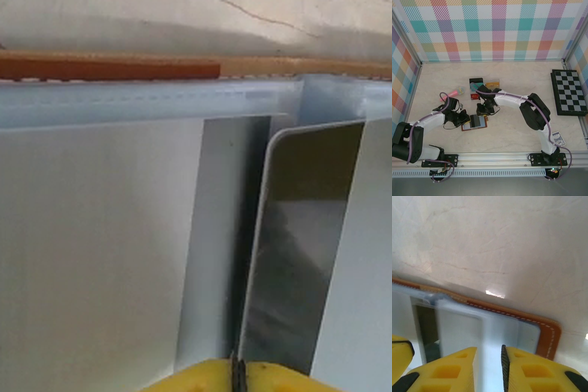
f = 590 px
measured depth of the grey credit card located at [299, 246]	0.111 m
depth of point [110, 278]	0.095 m
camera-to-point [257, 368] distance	0.086 m
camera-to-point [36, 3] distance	0.076 m
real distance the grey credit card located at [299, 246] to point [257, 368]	0.031 m
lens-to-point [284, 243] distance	0.109 m
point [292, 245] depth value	0.110 m
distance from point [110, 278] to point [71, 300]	0.007 m
